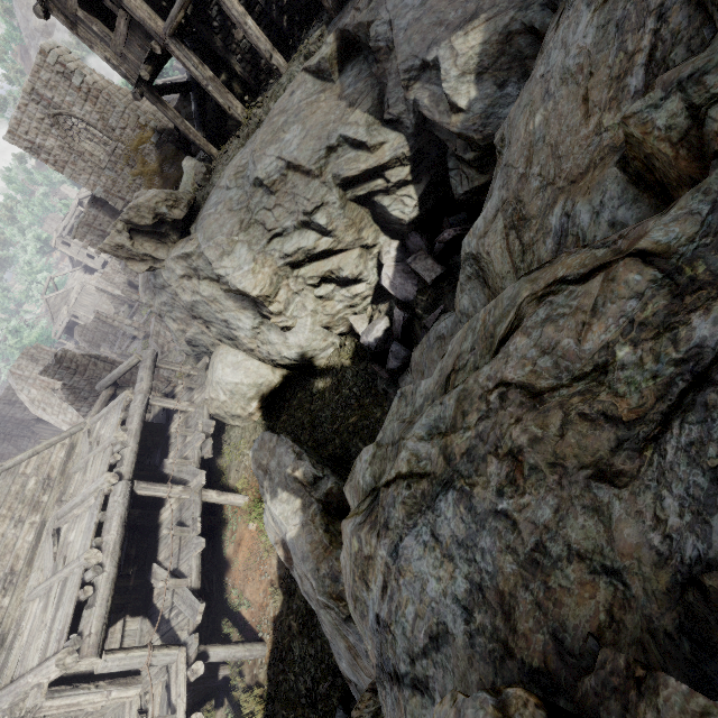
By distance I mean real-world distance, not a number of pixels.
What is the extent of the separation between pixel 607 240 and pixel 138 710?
14.1m

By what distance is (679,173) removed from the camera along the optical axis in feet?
7.26

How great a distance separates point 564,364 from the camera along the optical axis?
2.00 meters

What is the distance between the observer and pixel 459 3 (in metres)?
6.95

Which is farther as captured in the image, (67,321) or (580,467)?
(67,321)

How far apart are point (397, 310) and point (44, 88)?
25.3m

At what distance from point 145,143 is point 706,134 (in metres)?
28.5

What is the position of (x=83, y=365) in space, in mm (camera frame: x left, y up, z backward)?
(14780, -331, -19266)

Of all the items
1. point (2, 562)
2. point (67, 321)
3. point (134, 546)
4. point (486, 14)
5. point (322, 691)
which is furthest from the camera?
point (67, 321)

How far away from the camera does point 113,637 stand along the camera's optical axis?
10172 mm

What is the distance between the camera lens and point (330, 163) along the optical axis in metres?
9.82

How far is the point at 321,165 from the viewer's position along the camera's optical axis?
9820 mm

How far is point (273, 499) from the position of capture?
26.7 ft

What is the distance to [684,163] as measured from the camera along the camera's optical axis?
2.12 m

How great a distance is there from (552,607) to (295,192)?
35.9 feet

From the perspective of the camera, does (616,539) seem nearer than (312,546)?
Yes

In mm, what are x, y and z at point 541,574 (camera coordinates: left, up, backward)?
(-854, -1012, -1682)

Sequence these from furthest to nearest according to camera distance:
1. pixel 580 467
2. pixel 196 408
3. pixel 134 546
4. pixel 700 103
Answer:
1. pixel 196 408
2. pixel 134 546
3. pixel 700 103
4. pixel 580 467

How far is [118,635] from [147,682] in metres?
1.60

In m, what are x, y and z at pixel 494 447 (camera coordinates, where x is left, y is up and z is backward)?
(-0.77, -0.50, -2.04)

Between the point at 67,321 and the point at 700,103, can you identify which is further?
the point at 67,321

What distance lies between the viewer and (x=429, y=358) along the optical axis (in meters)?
7.47

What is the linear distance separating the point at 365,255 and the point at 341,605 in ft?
29.3
